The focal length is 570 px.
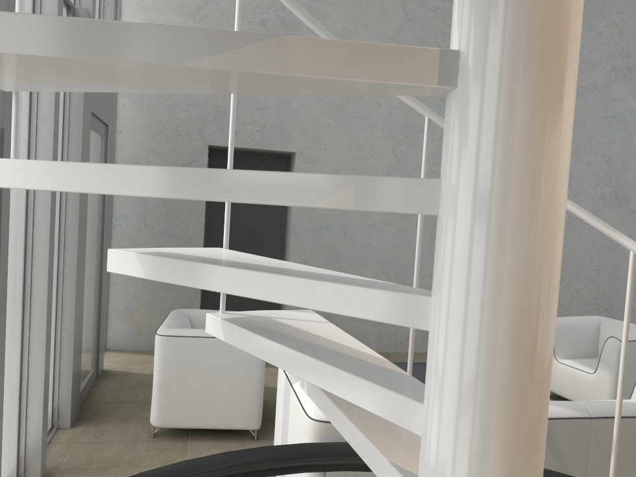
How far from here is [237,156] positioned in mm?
6194

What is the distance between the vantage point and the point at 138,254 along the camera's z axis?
4.66ft

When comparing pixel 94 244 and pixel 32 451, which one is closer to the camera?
pixel 32 451

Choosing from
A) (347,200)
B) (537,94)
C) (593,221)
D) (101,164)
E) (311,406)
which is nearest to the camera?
(537,94)

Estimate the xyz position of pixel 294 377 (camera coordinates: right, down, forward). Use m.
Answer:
(-0.12, 0.68, 2.83)

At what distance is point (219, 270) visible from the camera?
4.15ft

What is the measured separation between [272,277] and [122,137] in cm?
491

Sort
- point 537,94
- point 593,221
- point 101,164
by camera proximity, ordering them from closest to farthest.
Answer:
point 537,94
point 101,164
point 593,221

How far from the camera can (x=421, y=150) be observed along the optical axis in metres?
6.25

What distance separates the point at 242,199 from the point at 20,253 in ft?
7.54

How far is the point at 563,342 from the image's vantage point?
194 inches

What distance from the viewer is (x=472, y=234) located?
868mm

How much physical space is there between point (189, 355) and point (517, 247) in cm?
307

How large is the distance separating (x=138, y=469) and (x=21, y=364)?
0.88 metres

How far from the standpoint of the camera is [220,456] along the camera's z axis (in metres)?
1.90

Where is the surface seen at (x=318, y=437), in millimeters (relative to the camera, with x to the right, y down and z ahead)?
(0, 807, 2323)

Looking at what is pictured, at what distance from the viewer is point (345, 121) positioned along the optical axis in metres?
6.05

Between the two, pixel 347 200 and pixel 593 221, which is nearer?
pixel 347 200

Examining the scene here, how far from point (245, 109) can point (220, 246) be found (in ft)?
4.89

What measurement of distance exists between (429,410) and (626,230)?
22.6 ft

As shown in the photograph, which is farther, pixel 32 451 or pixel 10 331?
pixel 32 451

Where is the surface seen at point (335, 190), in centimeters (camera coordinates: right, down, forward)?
(3, -8, 99)

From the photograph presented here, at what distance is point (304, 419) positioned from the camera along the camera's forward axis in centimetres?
241
